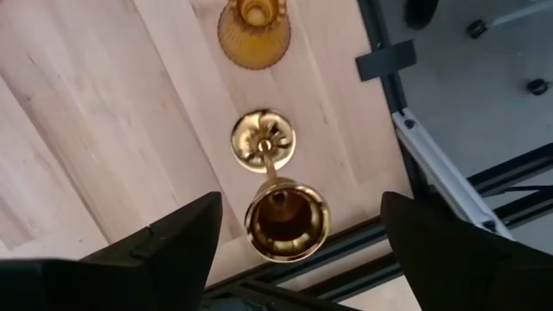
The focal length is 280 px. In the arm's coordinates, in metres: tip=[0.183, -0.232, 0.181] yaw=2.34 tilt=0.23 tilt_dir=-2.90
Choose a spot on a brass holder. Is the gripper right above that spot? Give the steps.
Brass holder: at (287, 223)
Where the gripper would land: (302, 203)
Gap right in the picture ~ -0.006 m
Gap up in the picture ~ -0.009 m
Picture right, in the arm's axes = (cos(yaw), sin(yaw)) = (cos(2.34), sin(2.34)) = (-0.696, 0.718)
Picture up, in the arm's axes = (-sin(yaw), cos(yaw)) = (-0.718, -0.696)
Move = gap right * picture right + gap up * picture up = -0.006 * (-0.696, 0.718) + (-0.009) * (-0.718, -0.696) = (0.011, 0.002) m
Goal = tip + move = (0.183, -0.232) + (0.011, 0.002) = (0.194, -0.230) m
Distance to move = sqrt(0.011**2 + 0.002**2) = 0.011 m
Lined up (within 0.02 m)? 0.011 < 0.02, so yes
